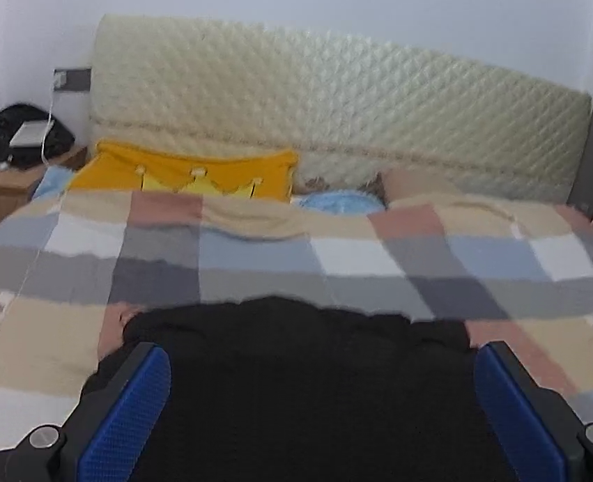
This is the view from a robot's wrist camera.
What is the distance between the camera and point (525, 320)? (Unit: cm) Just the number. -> 83.3
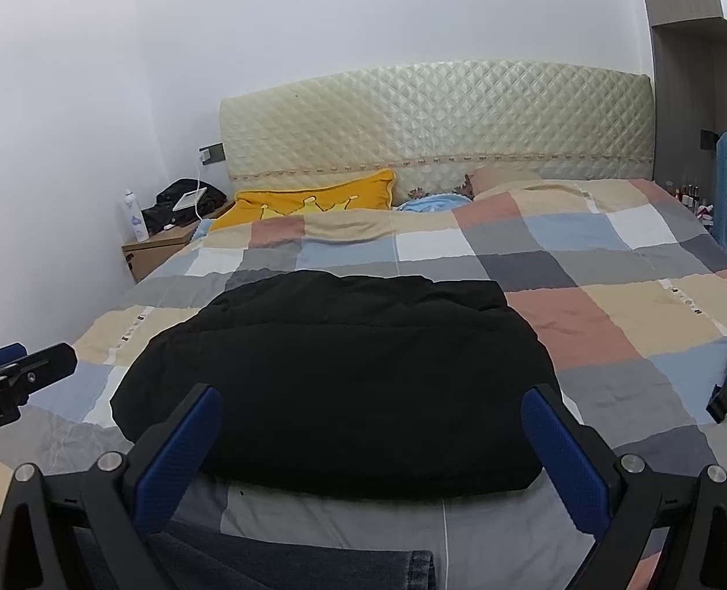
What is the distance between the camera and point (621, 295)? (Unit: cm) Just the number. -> 60.0
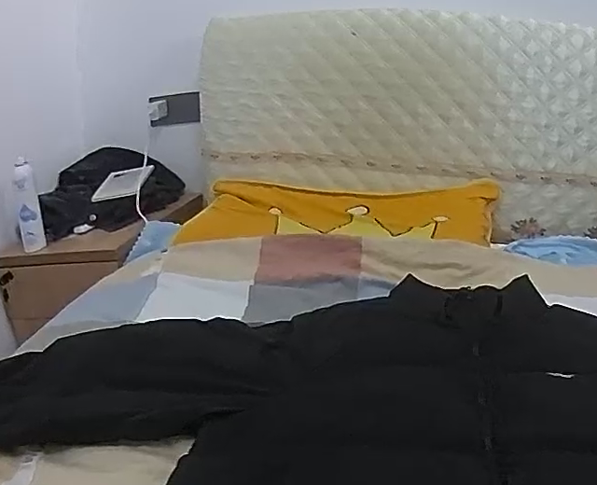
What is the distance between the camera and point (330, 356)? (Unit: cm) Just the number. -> 69.3
